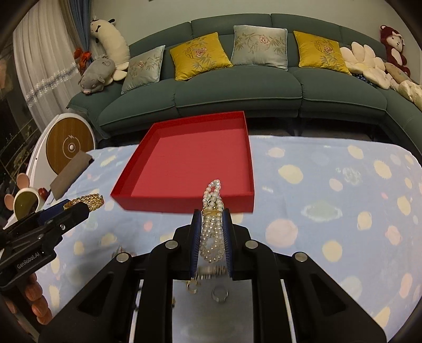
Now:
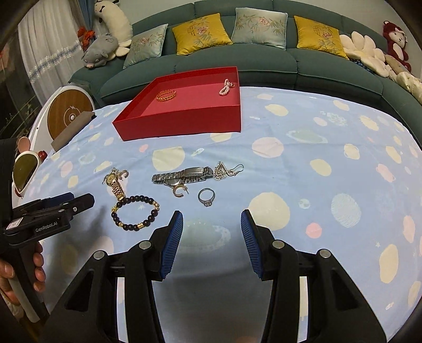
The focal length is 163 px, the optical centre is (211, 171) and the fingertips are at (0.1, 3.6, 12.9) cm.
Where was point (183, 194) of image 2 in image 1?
[197, 290]
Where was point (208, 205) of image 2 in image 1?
[222, 302]
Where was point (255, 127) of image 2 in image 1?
[268, 204]
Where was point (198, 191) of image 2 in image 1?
[212, 288]
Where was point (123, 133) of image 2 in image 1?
[123, 203]
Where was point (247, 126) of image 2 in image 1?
[259, 203]
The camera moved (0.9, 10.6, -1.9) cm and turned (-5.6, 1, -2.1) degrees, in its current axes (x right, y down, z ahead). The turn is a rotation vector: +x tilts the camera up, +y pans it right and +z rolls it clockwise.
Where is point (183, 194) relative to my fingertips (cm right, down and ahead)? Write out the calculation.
Match in image 1: (197, 290)
Lens distortion: too large to triangulate
Depth by eye ≈ 19.9 cm
Right of the camera ≈ -3.4 cm
Down from the camera ≈ 3.0 cm
Offset = (right, down, depth) − fingertips = (-3.4, 3.0, 19.9) − (0.1, 3.6, 12.9) = (-3.5, -0.6, 7.0) cm
Is that point where the fingertips would close? no
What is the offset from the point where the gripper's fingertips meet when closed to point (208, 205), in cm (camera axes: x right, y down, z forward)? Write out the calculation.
Match in image 1: (222, 302)
Lens distortion: too large to triangulate
Depth by eye ≈ 18.3 cm
Right of the camera ≈ -0.3 cm
Down from the camera ≈ 4.0 cm
Offset = (right, down, depth) − fingertips = (-0.3, 4.0, 18.3) − (0.1, 3.6, 12.9) = (-0.4, 0.4, 5.4) cm
Is that point where the fingertips would close? no
